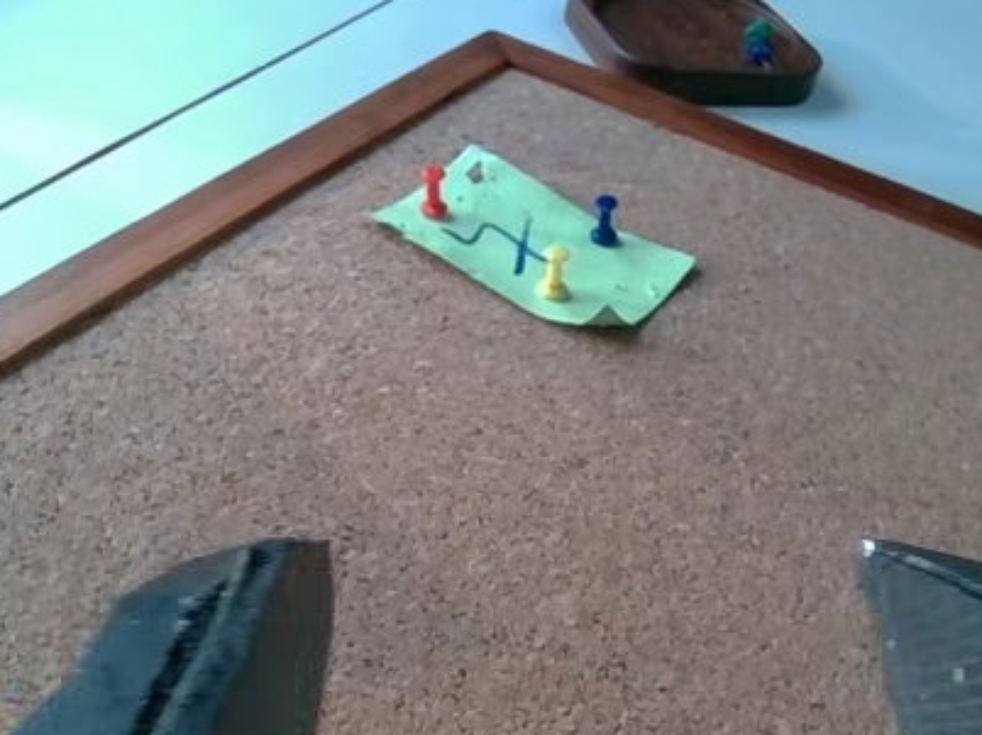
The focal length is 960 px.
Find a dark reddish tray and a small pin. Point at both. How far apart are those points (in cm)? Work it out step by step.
Dark reddish tray: pixel (663, 35), depth ≈ 38.2 cm
Small pin: pixel (758, 37), depth ≈ 38.8 cm
Difference across the image ≈ 4.0 cm
Depth difference = 38.8 - 38.2 = 0.6 cm
Total distance = √(difference across the image² + depth difference²) = √(4.0² + 0.6²) = 4.0 cm
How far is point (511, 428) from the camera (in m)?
0.212
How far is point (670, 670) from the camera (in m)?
0.173
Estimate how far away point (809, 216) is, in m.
0.295
